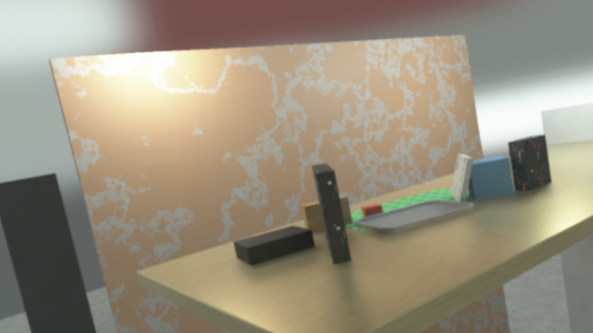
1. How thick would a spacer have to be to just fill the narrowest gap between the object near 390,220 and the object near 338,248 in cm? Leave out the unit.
4.1
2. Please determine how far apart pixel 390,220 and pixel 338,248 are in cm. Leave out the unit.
25.7
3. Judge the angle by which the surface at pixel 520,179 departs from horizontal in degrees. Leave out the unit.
90
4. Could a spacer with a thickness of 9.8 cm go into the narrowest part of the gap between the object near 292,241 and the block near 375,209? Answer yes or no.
yes
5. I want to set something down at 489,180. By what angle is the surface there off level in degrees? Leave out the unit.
90
